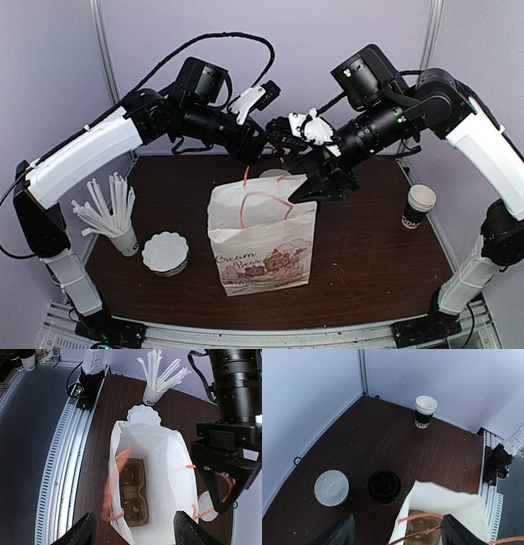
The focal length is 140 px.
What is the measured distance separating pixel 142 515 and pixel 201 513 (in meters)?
0.245

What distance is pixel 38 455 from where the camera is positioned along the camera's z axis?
1.351ft

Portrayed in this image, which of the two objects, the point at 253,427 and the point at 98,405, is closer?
the point at 253,427

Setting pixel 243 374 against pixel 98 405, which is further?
pixel 98 405

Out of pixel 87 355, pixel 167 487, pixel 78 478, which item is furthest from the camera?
pixel 78 478

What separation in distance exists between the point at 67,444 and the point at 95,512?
0.831ft

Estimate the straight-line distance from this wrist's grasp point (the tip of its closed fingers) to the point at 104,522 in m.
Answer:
0.366

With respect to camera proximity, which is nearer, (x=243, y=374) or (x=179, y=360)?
(x=243, y=374)

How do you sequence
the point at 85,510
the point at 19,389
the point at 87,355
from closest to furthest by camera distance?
the point at 87,355 < the point at 85,510 < the point at 19,389

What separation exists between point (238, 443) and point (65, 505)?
46.0 cm

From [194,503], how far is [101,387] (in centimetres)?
57.2

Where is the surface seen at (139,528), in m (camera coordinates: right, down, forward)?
(0.016, 0.227, 0.336)

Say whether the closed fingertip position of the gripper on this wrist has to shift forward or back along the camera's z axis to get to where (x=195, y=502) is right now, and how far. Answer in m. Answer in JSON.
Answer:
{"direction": "forward", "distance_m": 0.118}

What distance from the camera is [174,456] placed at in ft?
0.858

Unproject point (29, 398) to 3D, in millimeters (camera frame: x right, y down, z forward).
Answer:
(-462, -213, 476)

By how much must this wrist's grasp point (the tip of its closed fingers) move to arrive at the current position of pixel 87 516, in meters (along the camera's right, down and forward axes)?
(-0.033, -0.006, -0.008)

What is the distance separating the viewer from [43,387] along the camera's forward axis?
51.0cm

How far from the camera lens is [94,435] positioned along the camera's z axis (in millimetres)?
490

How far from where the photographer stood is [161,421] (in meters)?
0.580

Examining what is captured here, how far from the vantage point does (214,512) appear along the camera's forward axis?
16.77 inches

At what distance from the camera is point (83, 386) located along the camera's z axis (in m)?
0.491

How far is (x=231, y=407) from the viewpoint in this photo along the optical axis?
0.103 m

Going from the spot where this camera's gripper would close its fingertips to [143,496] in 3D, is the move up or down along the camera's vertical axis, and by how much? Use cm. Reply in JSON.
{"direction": "down", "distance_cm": 11.2}

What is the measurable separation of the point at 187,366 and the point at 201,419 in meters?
0.287

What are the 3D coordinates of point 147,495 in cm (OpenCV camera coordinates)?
(4.4, 15.0, 40.7)

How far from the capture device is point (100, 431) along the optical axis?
0.501m

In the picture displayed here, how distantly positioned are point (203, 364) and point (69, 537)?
0.780 m
